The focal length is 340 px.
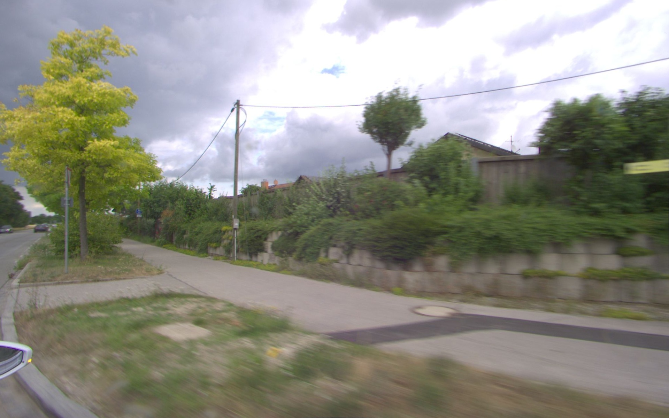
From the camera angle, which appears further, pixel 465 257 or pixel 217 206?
pixel 217 206

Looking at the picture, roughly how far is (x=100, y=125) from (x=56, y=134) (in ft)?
3.97

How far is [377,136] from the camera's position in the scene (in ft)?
35.5

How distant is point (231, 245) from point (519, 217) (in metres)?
12.1

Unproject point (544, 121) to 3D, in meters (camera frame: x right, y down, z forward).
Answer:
(4.76, -2.04, 7.75)

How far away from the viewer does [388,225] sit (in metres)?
7.87

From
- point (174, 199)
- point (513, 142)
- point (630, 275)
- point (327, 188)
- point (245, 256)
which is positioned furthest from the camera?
point (174, 199)

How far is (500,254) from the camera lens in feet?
22.4

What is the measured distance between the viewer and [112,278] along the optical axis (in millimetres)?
8563

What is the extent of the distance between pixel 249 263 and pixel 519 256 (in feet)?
29.9

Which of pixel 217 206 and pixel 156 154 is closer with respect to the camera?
pixel 156 154

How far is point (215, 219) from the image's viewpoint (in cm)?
2013

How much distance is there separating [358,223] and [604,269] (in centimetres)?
535

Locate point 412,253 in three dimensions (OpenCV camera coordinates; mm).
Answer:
(1656, 776, 7337)

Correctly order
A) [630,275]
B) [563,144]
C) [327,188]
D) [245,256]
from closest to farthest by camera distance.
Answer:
[630,275] → [563,144] → [327,188] → [245,256]

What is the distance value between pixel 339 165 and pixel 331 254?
148 inches

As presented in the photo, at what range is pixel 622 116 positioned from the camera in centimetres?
701

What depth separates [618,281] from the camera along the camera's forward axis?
19.6ft

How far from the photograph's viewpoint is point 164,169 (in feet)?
44.8

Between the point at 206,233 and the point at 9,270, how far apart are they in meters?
9.19

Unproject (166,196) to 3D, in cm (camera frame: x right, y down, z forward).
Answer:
(-1676, -177, 3404)

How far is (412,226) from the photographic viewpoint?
7.38 m

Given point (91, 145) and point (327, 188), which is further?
point (327, 188)
